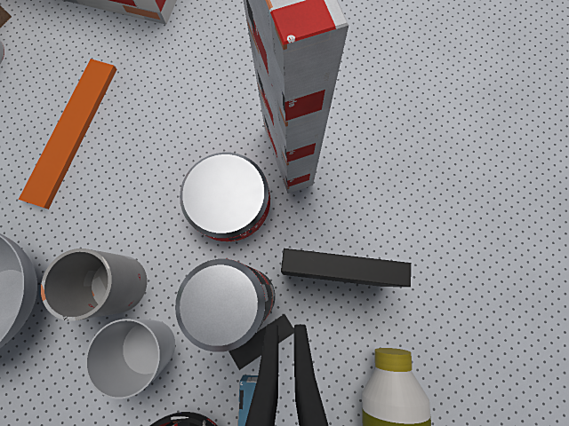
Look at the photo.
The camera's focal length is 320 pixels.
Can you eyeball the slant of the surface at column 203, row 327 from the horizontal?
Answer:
approximately 0°
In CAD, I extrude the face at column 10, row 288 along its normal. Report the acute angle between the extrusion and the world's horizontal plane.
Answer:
approximately 90°
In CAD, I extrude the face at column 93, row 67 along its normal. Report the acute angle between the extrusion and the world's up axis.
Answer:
approximately 0°
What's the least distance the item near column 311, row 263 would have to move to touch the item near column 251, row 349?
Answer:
approximately 3.6 centimeters
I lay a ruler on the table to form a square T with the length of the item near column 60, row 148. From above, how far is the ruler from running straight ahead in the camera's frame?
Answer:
approximately 72°
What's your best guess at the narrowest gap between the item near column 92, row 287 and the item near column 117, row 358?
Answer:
approximately 1.1 centimeters
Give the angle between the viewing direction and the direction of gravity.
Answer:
approximately 13°
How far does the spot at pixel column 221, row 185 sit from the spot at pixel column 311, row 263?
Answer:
approximately 11.8 centimeters
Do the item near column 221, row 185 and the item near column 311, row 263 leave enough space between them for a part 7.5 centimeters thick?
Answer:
no
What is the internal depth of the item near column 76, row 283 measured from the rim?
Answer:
approximately 6.2 centimeters
